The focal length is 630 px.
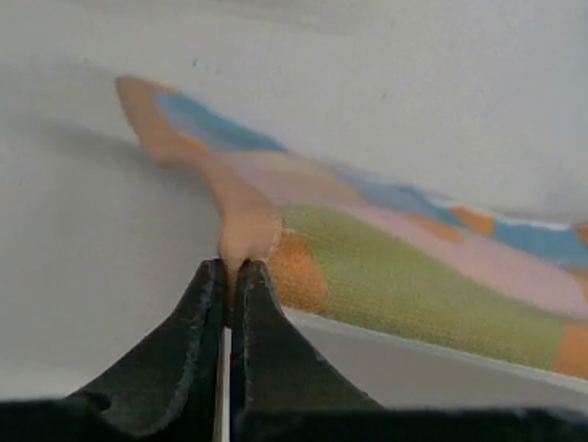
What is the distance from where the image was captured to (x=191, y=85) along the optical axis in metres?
0.45

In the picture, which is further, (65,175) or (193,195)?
(193,195)

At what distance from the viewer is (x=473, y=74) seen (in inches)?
21.52

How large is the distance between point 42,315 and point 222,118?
17.8 cm

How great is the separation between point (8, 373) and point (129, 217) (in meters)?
0.12

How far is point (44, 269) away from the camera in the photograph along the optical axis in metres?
0.40

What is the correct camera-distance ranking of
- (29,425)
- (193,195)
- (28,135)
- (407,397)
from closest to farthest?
(29,425) → (28,135) → (193,195) → (407,397)

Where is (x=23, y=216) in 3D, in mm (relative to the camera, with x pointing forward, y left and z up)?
(395, 174, 3)

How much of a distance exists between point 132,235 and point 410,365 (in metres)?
0.23

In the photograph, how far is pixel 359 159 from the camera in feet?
1.62

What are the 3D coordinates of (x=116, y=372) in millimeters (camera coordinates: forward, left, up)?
(87, 24, -21)

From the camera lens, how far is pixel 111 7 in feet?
1.40

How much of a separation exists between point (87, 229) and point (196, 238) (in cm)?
7.4

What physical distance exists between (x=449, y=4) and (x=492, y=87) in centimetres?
8.3

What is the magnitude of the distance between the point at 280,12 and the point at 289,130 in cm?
9.5

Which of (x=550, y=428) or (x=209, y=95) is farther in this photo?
(x=209, y=95)

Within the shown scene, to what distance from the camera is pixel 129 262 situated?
0.42 m

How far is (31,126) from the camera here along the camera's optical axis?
1.315ft

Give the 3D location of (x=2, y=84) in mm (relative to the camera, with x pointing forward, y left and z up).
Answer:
(395, 191, 89)

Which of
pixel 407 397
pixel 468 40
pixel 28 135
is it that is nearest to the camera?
pixel 28 135

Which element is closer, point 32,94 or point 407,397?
point 32,94

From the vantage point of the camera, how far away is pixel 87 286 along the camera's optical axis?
1.338ft

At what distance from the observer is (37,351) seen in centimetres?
39.3
